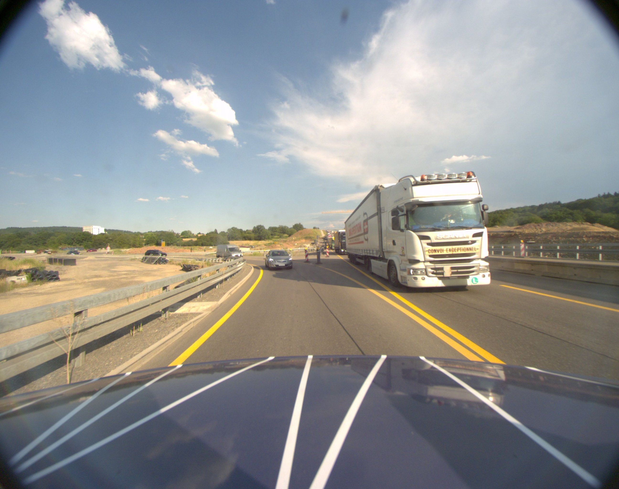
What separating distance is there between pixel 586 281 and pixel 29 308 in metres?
21.9

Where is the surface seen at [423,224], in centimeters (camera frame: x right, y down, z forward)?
(446, -91, 861)

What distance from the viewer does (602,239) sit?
67.0ft

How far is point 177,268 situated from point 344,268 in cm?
2609

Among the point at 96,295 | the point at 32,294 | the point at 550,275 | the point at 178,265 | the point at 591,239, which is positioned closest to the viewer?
the point at 550,275

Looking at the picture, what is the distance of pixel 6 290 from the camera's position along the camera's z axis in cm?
1630

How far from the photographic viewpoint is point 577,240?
22.2 meters

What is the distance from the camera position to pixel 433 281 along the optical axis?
21.7 feet

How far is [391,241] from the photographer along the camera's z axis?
7585mm

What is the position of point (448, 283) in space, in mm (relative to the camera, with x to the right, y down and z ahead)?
(4117, 1096, 6474)

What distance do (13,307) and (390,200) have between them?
17.4 m

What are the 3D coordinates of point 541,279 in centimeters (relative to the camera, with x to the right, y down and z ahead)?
(913, 129, 861)

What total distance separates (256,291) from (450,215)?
767cm

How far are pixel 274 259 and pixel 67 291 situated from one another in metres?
14.3

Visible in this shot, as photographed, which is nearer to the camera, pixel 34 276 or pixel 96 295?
pixel 96 295

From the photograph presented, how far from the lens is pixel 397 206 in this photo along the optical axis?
7295 mm

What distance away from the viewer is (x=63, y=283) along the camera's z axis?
68.0 feet

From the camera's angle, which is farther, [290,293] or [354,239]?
[354,239]

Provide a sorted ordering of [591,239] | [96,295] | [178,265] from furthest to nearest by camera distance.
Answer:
[178,265]
[591,239]
[96,295]

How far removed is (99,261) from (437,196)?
55119 mm

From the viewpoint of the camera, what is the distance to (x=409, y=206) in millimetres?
6688

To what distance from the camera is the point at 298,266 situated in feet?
60.0

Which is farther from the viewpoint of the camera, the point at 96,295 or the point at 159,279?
the point at 159,279
